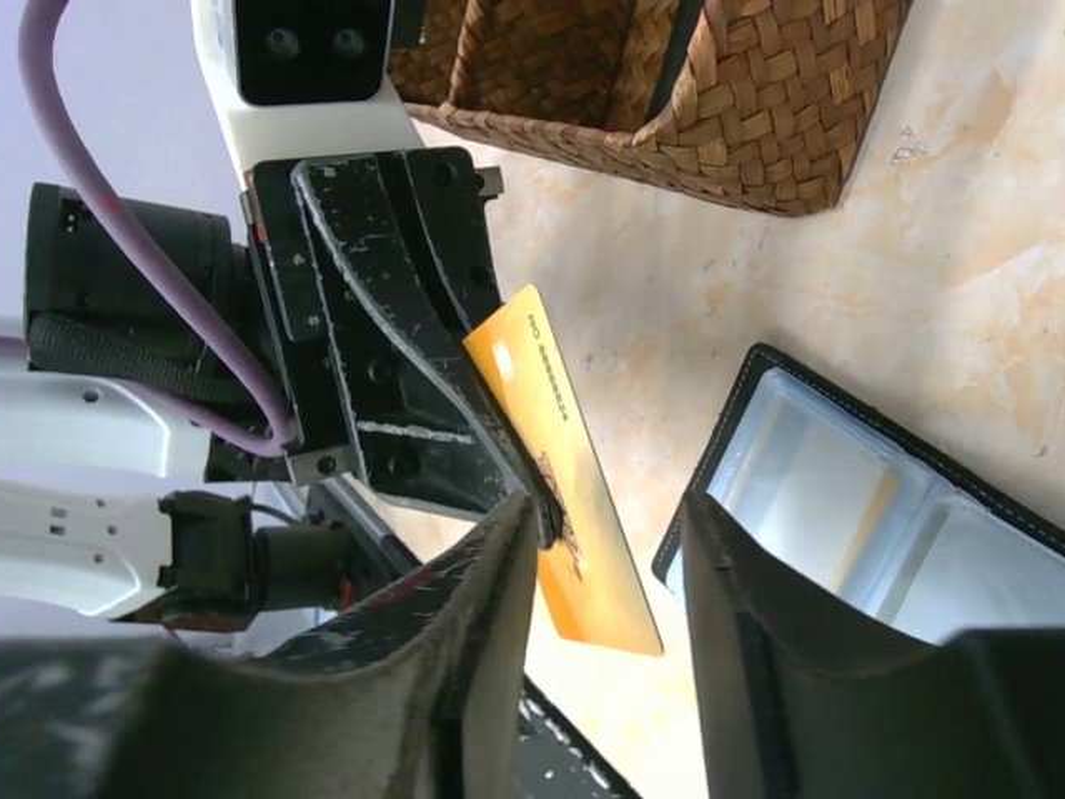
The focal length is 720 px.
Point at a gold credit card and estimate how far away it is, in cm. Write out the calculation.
Position in the image: (588, 578)
Edge pixels: (495, 314), (613, 648)
Apparent size = √((613 - 495)² + (648 - 314)²) = 354 px
Actual size ≈ 8.5 cm
Depth = focal length · actual size / apparent size = 720 · 8.5 / 354 = 17.3 cm
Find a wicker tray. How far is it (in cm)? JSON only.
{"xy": [751, 140], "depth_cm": 21.2}
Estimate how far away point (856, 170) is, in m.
0.241
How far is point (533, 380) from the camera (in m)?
0.168
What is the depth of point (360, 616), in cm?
8.4
